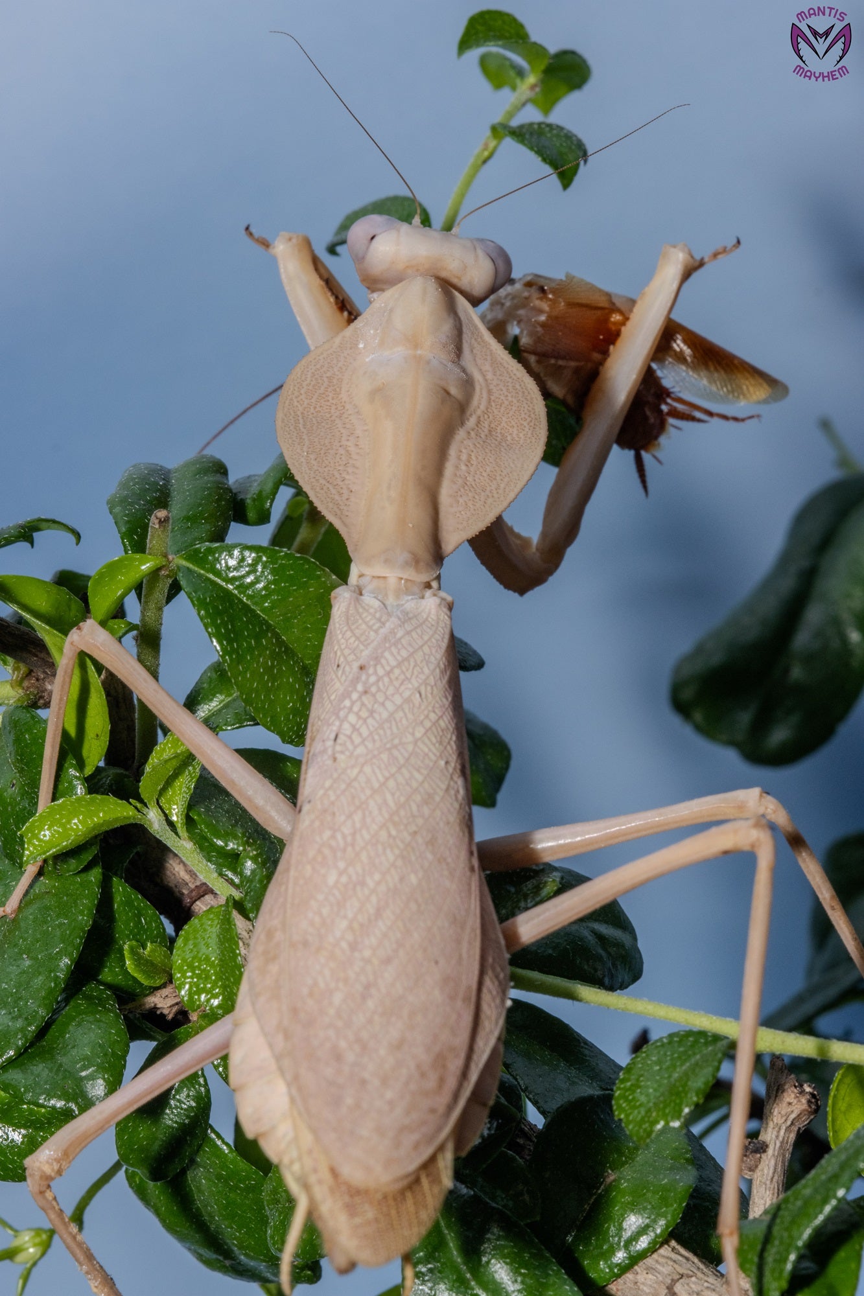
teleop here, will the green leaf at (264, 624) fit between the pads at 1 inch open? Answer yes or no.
Yes.
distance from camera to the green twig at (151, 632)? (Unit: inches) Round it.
It's roughly 6 inches from the lens.
